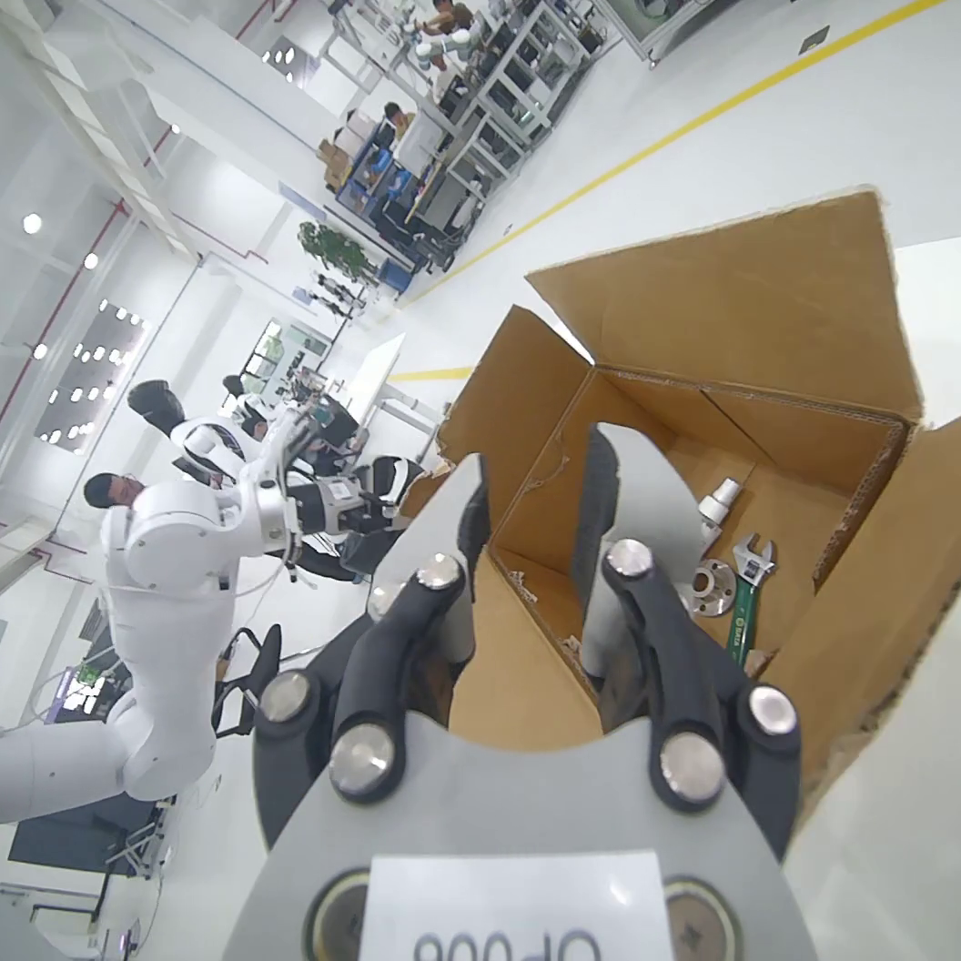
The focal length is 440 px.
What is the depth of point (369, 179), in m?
5.099
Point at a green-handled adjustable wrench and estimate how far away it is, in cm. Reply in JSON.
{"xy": [753, 565], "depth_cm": 39.3}
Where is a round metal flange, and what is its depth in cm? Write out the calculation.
Location: (713, 585)
Edges: (712, 616), (717, 559)
Size in the image = sqrt((717 - 712)^2 + (616 - 559)^2) = 57 px
Real size: about 5.4 cm
Distance from the camera = focal length * real size / size in the image = 440 * 5.4 / 57 = 41.7 cm
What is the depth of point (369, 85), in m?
5.010
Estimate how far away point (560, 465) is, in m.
0.451
